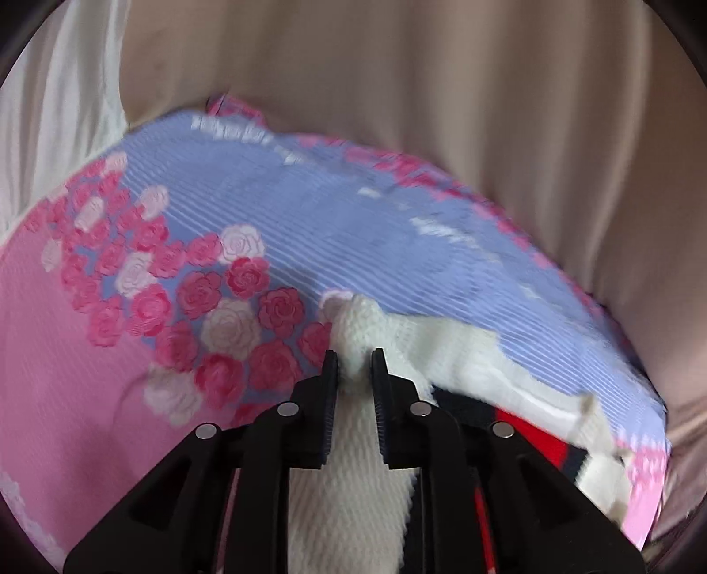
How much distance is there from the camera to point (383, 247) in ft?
0.739

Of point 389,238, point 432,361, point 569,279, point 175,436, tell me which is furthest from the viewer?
point 569,279

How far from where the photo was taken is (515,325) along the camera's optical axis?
0.234 metres

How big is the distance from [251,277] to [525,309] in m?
0.267

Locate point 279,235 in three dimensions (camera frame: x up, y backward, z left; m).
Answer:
(0.039, -0.199, 0.055)

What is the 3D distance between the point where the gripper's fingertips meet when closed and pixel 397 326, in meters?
0.065

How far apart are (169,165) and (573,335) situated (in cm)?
50.0

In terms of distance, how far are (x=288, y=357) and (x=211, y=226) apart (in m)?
0.115

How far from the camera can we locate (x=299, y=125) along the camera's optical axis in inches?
12.51

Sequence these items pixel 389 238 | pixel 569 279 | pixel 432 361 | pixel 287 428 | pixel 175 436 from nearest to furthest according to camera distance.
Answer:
1. pixel 287 428
2. pixel 175 436
3. pixel 432 361
4. pixel 389 238
5. pixel 569 279

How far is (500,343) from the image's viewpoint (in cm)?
21.7

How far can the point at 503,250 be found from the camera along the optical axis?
0.977 feet

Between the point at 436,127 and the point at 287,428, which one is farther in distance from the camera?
the point at 436,127

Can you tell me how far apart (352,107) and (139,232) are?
0.883 feet

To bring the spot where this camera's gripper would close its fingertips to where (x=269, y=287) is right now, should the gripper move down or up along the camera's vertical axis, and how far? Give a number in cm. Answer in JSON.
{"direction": "up", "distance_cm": 3.4}

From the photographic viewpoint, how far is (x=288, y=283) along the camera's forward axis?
18.2 cm

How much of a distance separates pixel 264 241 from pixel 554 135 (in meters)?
0.320

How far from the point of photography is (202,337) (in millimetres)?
143

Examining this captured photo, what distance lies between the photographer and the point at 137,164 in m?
0.187

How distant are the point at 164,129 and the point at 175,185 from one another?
111 mm

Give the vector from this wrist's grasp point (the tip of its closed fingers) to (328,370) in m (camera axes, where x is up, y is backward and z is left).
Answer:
(0.002, 0.029, 0.009)

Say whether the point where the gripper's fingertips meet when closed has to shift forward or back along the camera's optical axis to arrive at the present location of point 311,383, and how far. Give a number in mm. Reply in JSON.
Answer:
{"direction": "back", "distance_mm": 37}

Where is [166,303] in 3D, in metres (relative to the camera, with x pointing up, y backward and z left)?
(-0.011, -0.145, 0.120)

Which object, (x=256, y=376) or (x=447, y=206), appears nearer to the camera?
(x=256, y=376)

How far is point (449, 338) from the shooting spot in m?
0.185

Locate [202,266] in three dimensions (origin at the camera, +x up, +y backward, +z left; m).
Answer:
(0.014, -0.166, 0.103)

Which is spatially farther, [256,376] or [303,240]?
[303,240]
